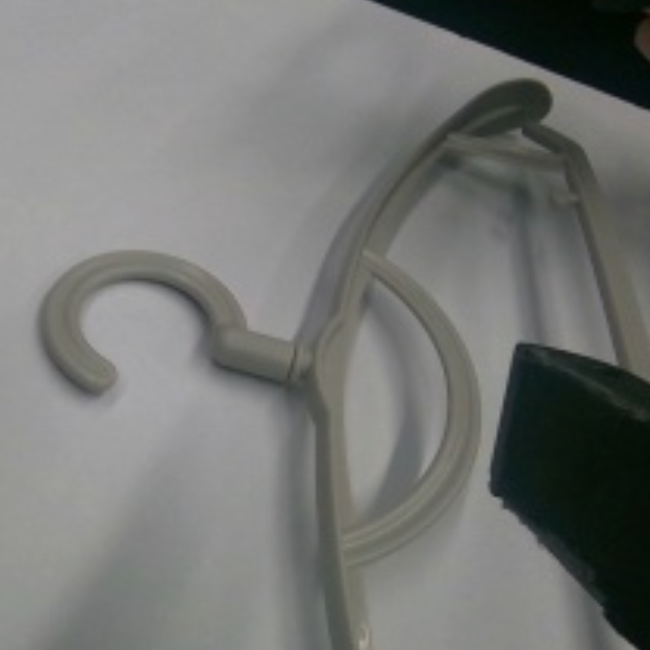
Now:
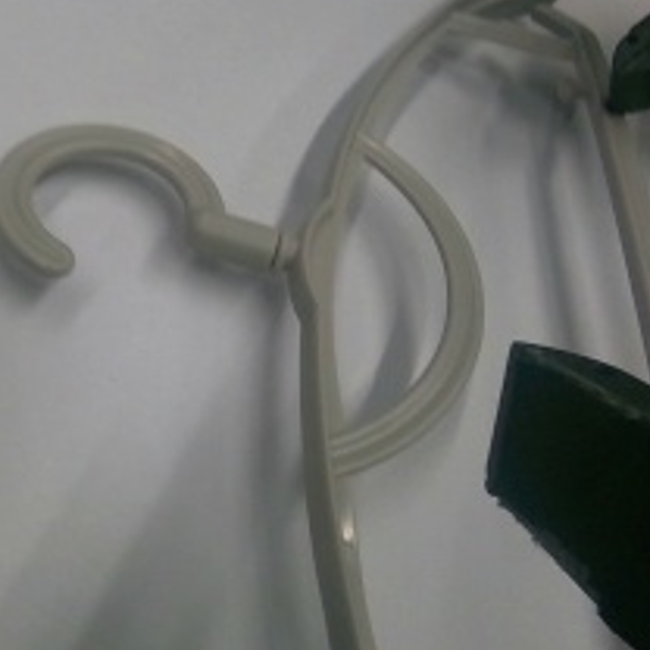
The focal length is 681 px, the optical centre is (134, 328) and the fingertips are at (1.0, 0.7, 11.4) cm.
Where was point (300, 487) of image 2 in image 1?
[316, 580]
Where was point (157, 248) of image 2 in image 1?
[189, 361]
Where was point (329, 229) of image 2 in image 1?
[340, 339]
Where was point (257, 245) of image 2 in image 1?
[276, 358]
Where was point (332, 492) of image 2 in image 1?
[345, 583]
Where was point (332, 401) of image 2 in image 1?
[344, 498]
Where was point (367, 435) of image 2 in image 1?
[376, 530]
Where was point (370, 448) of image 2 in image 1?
[379, 541]
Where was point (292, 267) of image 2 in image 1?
[306, 376]
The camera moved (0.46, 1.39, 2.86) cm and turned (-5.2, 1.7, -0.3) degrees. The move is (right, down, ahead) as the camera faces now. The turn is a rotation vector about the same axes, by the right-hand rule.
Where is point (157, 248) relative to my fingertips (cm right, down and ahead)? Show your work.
Match in image 1: (189, 361)
Lens distortion: small
With the camera's turn undone = (189, 361) rotated by (5.2, -1.7, 0.3) degrees = (169, 299)
Shift in y = 299 − 248 = 51 px
Pixels from centre = 299 − 328 = -29 px
Depth = (focal length × move down − pixels from centre × move ahead) / shift = (681 × 1.39 − (-29) × 2.86) / 51 = (946.59 − (-82.94)) / 51 = 1029.53 / 51 = 20.2 cm
Right of the camera = (x − centre x) × depth / focal length = (157 − 134) × 20.2 / 681 = 0.7 cm
Down from the camera = (y − centre y) × depth / focal length = (248 − 328) × 20.2 / 681 = -2.4 cm
Offset = (right, down, depth) − fingertips = (0.7, -2.4, 20.2) − (1.0, 0.7, 11.4) = (-0.3, -3.1, 8.8) cm
Is that point where the fingertips would close? no
